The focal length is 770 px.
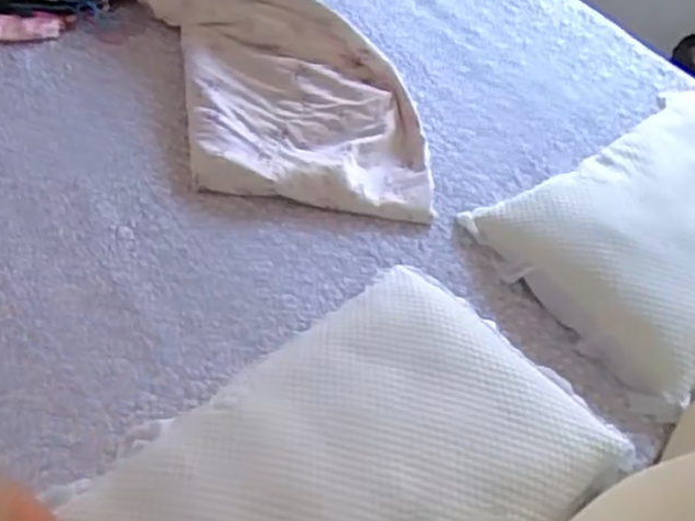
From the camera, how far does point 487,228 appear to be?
1334mm

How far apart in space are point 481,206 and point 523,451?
496 mm

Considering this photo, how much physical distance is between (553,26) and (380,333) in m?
0.981

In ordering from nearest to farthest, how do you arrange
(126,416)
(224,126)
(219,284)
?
1. (126,416)
2. (219,284)
3. (224,126)

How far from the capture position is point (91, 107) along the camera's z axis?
4.449 feet

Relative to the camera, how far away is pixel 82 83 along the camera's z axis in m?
1.383

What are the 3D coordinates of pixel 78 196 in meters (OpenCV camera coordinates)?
(-0.450, -0.106, 1.251)

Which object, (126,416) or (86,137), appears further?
(86,137)

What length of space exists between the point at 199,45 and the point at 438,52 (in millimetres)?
508

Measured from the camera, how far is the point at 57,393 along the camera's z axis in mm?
1076

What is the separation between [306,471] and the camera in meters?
0.963

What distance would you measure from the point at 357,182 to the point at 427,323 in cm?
32.2

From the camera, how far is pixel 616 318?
124.5 centimetres

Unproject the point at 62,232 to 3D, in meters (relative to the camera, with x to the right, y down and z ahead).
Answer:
(-0.460, -0.044, 1.205)

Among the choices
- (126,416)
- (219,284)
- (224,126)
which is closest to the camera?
(126,416)

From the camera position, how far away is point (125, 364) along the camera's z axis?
1114mm

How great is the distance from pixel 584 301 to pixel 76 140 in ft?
2.959

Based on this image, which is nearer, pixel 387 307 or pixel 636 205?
pixel 387 307

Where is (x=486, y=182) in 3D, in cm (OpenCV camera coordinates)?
(25.4, -14.6, 144.8)

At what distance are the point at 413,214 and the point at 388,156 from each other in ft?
0.377

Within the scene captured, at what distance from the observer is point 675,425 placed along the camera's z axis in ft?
3.876

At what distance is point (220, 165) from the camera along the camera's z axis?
1.322 metres

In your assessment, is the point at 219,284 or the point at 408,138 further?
the point at 408,138
